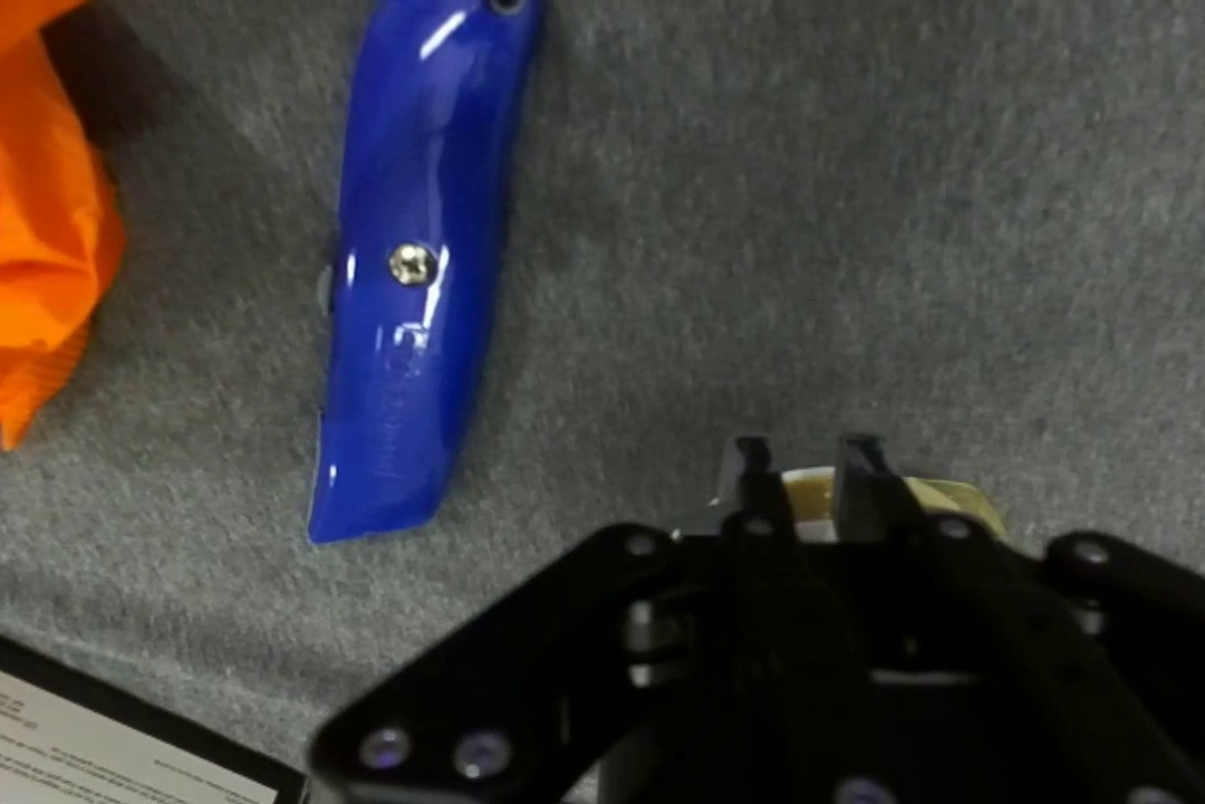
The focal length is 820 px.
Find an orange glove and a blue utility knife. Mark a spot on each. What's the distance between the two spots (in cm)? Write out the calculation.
Orange glove: pixel (39, 238), depth ~ 12.6 cm
Blue utility knife: pixel (441, 70), depth ~ 14.9 cm
Gap in the image plane ~ 6.6 cm
Depth gap = 14.9 - 12.6 = 2.3 cm
Total distance = sqrt(gap in the image plane**2 + depth gap**2) = sqrt(6.6**2 + 2.3**2) = 7.0 cm
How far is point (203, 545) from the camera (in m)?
0.221
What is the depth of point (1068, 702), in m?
0.083
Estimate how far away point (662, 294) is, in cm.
18.7
